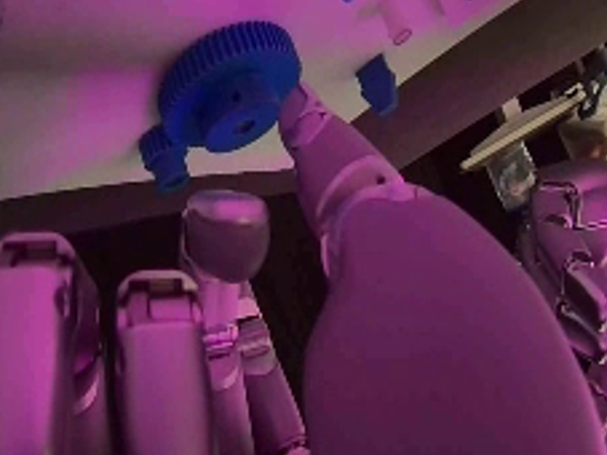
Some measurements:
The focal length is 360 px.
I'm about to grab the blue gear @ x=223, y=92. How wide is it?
5.5cm.

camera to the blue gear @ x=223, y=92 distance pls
12.7cm.

